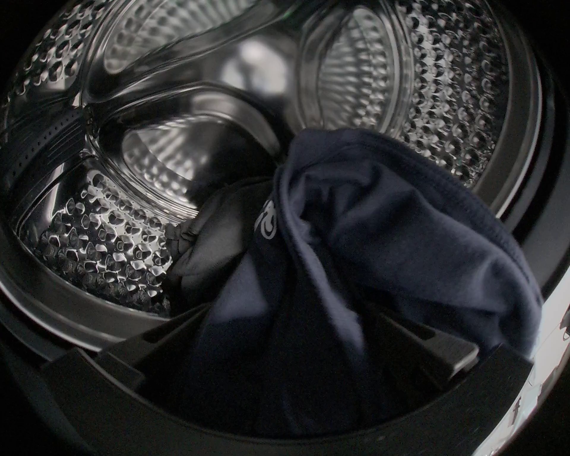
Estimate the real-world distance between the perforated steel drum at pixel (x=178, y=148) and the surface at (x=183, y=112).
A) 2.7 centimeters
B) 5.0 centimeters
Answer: B
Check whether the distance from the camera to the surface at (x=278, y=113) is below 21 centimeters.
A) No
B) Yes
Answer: B
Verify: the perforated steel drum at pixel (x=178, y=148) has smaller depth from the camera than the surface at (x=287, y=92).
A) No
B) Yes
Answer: A
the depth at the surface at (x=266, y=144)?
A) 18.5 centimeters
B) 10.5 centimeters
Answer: A
